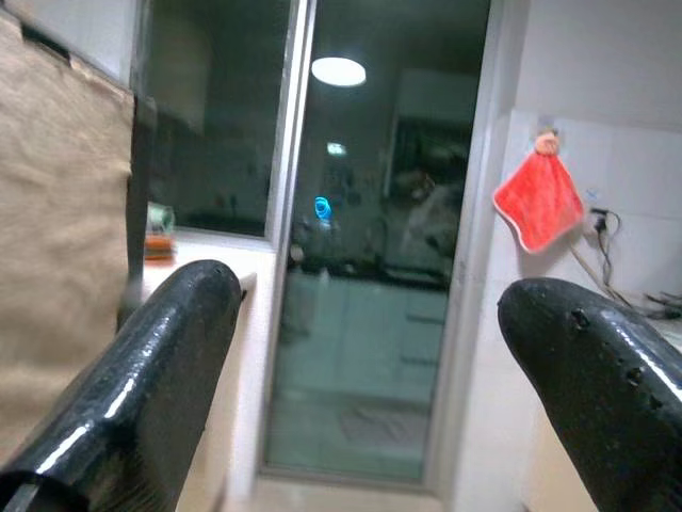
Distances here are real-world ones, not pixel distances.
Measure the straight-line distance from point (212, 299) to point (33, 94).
0.461 metres
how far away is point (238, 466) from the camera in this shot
1.272 metres
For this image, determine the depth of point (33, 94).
0.419 metres
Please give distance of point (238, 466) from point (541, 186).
1.160 metres
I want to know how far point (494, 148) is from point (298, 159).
0.570 metres
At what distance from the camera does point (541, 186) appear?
1.085 metres
